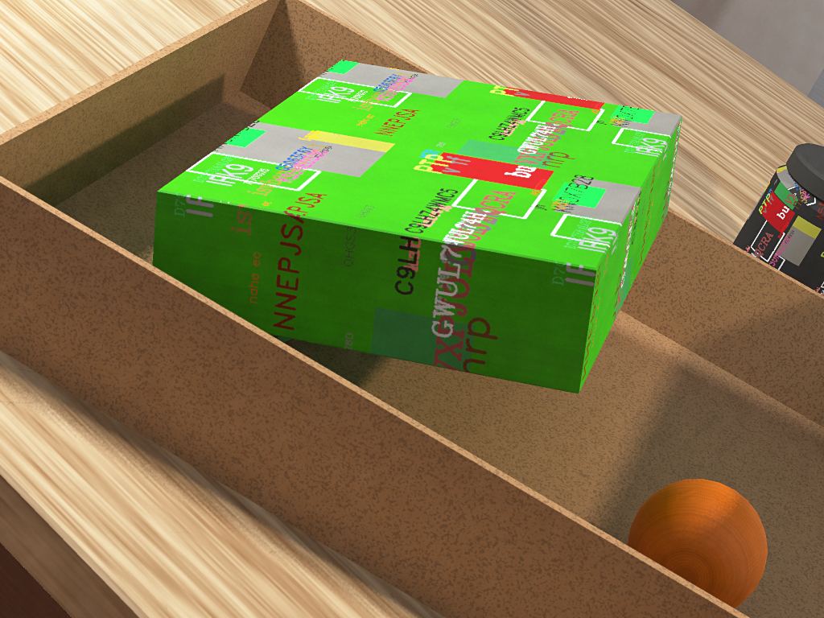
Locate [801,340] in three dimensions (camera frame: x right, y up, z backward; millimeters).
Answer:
(235, -19, -1222)

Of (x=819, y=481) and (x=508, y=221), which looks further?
(x=819, y=481)

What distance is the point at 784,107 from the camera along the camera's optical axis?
177.3cm

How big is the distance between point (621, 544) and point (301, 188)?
8.66 inches

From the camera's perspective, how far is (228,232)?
2.965 ft

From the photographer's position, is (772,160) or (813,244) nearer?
(813,244)

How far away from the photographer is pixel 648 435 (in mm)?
1124

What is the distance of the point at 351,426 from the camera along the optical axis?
2.885ft

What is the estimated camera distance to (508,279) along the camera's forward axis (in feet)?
2.88

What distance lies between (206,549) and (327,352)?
8.04 inches

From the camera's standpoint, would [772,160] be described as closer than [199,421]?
No

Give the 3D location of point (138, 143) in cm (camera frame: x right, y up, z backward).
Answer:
(-15.3, 9.2, -112.9)

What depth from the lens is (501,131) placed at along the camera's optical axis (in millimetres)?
1062

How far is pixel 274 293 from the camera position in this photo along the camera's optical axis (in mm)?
908

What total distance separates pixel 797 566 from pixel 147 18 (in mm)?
554

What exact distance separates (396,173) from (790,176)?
15.19 inches

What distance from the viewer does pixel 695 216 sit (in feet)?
4.76
